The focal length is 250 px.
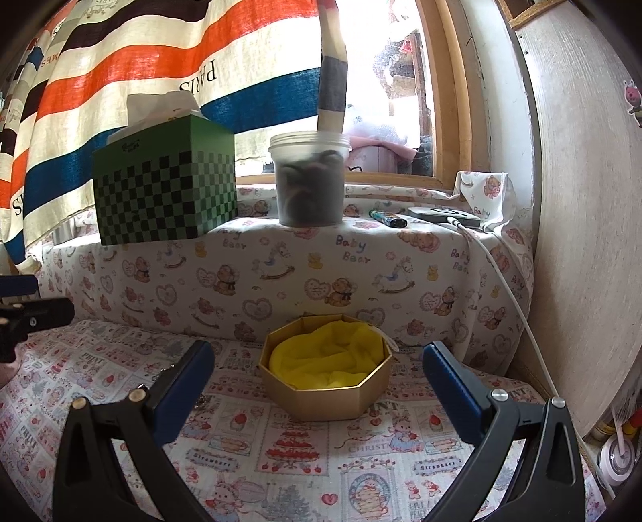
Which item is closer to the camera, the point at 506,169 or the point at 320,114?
the point at 320,114

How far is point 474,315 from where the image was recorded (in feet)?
0.798

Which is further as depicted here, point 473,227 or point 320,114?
point 473,227

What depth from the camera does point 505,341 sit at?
270 mm

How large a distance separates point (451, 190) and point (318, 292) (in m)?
0.296

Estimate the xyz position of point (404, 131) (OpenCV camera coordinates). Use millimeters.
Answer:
(158, -260, 387)

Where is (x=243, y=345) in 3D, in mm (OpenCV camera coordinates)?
(-93, 92, 283)

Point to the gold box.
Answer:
[326,380]

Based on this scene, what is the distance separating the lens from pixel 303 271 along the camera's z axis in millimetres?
262

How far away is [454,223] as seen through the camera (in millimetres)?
250

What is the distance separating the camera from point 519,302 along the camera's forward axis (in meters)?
0.255

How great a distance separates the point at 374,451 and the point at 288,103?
36.1 cm

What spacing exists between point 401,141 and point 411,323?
326 mm

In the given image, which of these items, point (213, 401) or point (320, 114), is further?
point (320, 114)

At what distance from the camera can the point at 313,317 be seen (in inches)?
10.86

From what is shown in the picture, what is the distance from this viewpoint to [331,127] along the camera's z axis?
0.241 m

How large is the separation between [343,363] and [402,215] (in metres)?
0.188

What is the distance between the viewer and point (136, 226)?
224 mm
